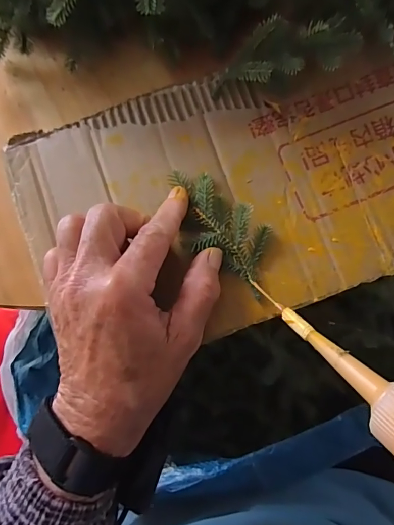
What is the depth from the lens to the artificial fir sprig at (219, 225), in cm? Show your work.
Edge pixels: (174, 170), (256, 294)
Actual span across the view ~ 9.4 cm
Apparent span = sqrt((256 - 174)**2 + (294 - 170)**2) = 149 px
Focal length ~ 400 px
Distance from the camera = focal length * actual span / apparent span = 400 * 9.4 / 149 = 25.2 cm
